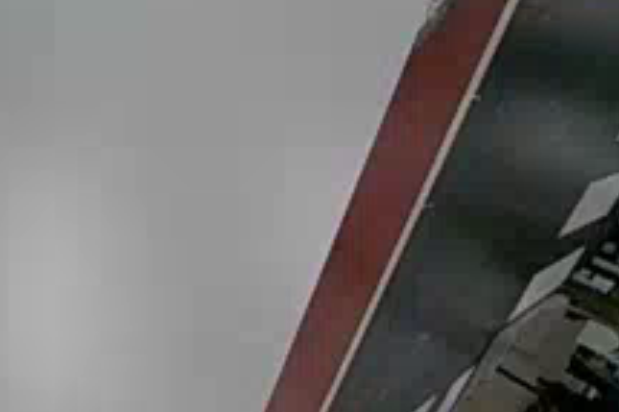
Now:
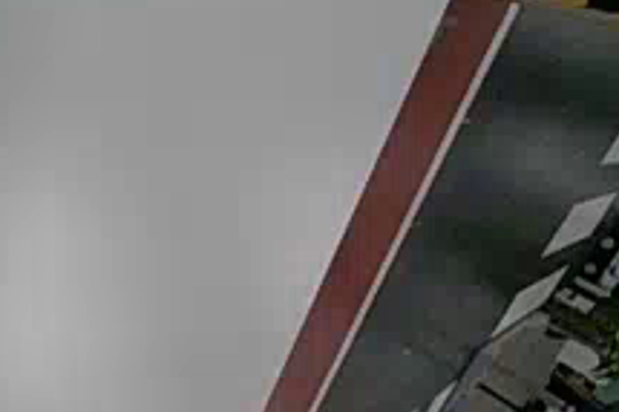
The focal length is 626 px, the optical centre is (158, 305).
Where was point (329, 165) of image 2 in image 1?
[336, 113]
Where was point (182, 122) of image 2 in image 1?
[175, 56]
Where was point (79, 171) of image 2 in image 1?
[65, 107]
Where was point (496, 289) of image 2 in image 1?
[512, 272]
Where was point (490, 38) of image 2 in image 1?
[499, 12]
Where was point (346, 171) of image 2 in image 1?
[354, 120]
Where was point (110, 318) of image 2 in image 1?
[108, 274]
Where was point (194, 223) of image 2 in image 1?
[193, 171]
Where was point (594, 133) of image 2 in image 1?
[607, 110]
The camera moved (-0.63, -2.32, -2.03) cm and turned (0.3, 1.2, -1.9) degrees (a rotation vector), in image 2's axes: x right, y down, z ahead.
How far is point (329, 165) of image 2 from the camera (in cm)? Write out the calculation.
Same point in image 1: (336, 113)
Lens distortion: small
Corrected for the turn = (336, 113) rotated by (-0.3, -1.2, 1.9) degrees = (328, 123)
Disparity in y = 123 - 165 = -42 px
Pixels from centre = 123 - 305 = -182 px
Depth = (focal length × move down - pixels from centre × move ahead) / disparity = (626 × (-2.32) - (-182) × (-2.03)) / (-42) = (-1452.32 - 369.46) / (-42) = -1821.78 / (-42) = 43.4 cm
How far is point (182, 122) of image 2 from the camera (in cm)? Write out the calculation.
Same point in image 1: (175, 56)
Lens distortion: small
Corrected for the turn = (175, 56) rotated by (-0.3, -1.2, 1.9) degrees = (170, 60)
Disparity in y = 60 - 122 = -62 px
Pixels from centre = 60 - 305 = -245 px
Depth = (focal length × move down - pixels from centre × move ahead) / disparity = (626 × (-2.32) - (-245) × (-2.03)) / (-62) = (-1452.32 - 497.35) / (-62) = -1949.67 / (-62) = 31.4 cm
